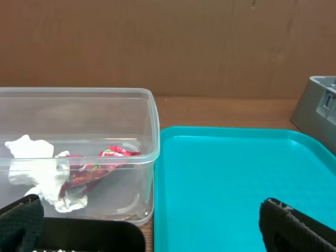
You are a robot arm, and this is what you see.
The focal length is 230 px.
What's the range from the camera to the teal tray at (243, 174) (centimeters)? 36.6 cm
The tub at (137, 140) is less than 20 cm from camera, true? nope
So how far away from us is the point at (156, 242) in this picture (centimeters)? 24.1 cm
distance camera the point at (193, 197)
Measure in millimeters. 316 mm
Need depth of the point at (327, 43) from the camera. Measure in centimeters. 58.4 cm
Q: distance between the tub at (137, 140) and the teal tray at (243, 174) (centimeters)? 18.9 cm
